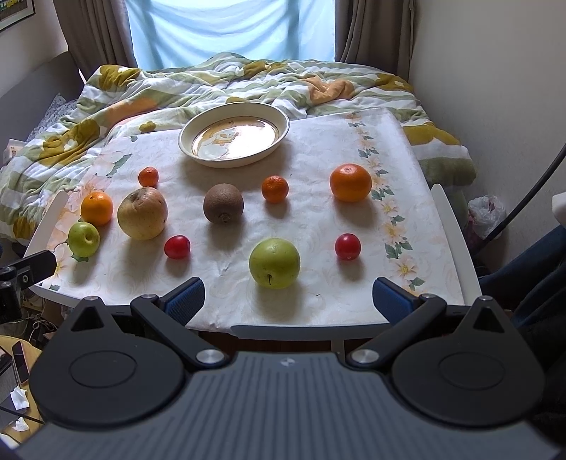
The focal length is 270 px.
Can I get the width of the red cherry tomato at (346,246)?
It's about 3.0 cm across.
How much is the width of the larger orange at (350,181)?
About 5.7 cm, judging by the image.
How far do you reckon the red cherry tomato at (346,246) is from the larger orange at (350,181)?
Roughly 9.3 cm in a straight line.
